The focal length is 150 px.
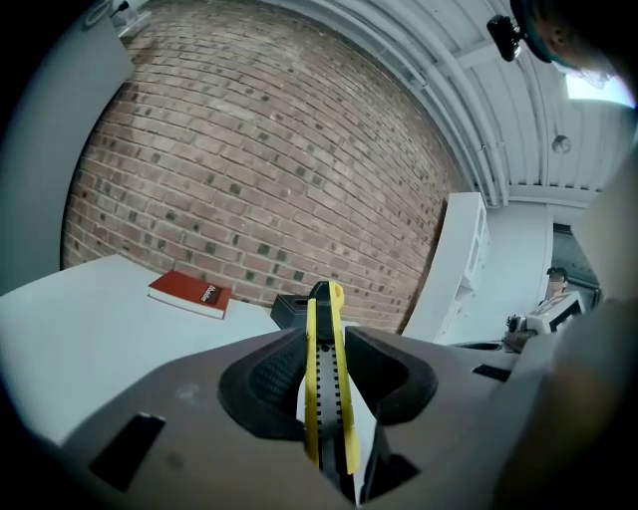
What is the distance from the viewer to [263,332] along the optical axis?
42.0cm

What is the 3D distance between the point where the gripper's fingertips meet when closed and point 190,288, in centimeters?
51.2

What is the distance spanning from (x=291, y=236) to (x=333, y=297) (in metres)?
0.50

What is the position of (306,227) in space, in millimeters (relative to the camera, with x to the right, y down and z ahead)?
(-60, -112, 613)

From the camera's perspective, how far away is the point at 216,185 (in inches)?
17.42

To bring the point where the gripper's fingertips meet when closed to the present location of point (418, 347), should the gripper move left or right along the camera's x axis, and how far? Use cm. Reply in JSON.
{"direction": "right", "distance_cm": 3.7}

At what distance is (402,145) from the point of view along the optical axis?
752mm

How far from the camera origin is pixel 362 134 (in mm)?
633

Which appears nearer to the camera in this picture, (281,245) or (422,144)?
(281,245)

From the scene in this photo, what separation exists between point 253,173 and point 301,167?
0.19m

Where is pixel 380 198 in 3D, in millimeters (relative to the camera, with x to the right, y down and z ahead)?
(316, -298, 744)

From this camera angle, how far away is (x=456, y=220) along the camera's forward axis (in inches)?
34.88

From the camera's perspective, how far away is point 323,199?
24.39 inches

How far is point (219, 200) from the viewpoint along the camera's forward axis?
1.503 ft

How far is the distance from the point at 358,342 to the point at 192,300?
47.7cm

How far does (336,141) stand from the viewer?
0.59 metres

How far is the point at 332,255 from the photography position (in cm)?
68.7

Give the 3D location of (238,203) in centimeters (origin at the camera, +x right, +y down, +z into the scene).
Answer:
(-29.7, -18.4, 48.9)

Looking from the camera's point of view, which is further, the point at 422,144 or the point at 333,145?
the point at 422,144

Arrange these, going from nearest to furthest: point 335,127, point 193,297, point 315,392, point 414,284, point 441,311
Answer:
point 315,392 → point 193,297 → point 335,127 → point 441,311 → point 414,284

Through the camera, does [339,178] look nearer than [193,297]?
No

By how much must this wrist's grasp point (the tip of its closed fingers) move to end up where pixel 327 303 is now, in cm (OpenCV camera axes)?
(-0.3, -1.3, 1.2)

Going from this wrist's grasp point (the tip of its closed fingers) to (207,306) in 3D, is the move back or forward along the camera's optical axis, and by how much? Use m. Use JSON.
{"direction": "forward", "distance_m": 0.249}

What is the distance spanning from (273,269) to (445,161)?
163.7cm

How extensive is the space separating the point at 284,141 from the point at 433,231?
1185mm

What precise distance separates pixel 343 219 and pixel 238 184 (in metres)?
0.46

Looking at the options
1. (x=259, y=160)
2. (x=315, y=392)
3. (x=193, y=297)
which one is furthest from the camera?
(x=259, y=160)
